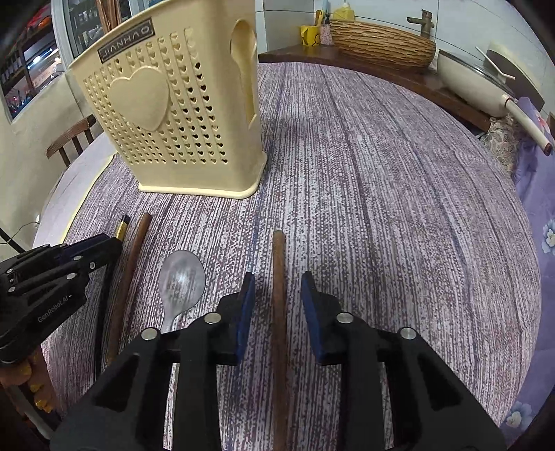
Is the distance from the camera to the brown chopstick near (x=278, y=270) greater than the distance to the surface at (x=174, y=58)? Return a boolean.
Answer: true
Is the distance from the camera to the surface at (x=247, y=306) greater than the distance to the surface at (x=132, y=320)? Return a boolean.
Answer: false
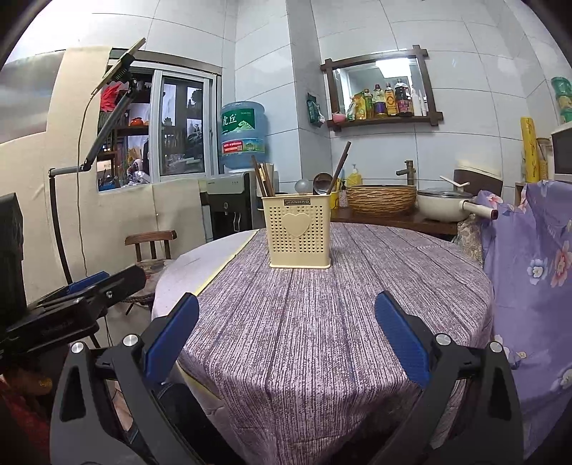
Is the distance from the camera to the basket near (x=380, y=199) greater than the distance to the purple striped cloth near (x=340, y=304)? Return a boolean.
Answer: true
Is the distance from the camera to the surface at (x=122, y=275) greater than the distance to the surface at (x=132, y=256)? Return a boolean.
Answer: false
